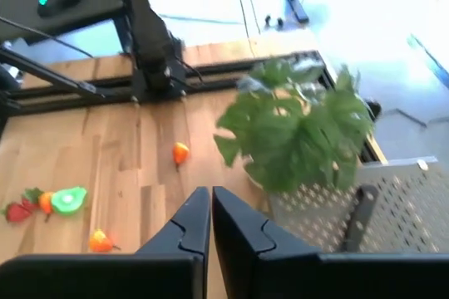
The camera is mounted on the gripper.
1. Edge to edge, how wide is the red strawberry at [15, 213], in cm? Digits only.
3.7
